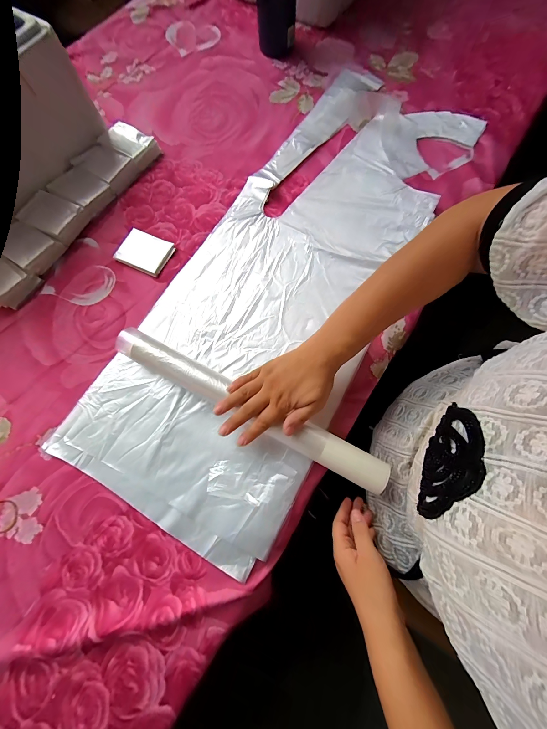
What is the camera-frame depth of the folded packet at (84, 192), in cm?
45.6
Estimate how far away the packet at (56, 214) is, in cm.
43.9
